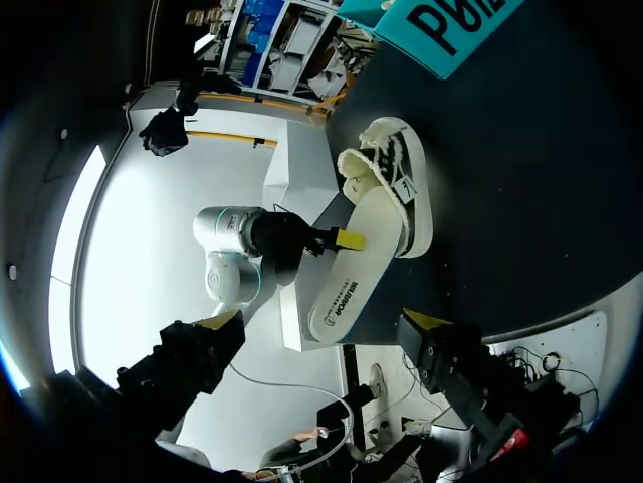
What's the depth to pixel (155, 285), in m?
1.224
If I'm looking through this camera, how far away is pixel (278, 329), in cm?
153.6
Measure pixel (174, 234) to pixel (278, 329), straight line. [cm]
114.1
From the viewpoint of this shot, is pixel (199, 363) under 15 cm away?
yep
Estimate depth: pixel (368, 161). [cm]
26.9
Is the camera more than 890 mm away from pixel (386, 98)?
nope
